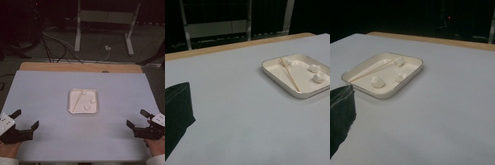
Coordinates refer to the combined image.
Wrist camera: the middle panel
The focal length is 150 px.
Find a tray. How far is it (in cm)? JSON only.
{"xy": [297, 94], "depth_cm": 28.6}
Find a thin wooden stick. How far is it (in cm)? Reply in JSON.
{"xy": [290, 77], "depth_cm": 35.5}
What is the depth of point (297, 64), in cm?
41.0
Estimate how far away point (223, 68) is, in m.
0.384
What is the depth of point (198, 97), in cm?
28.8
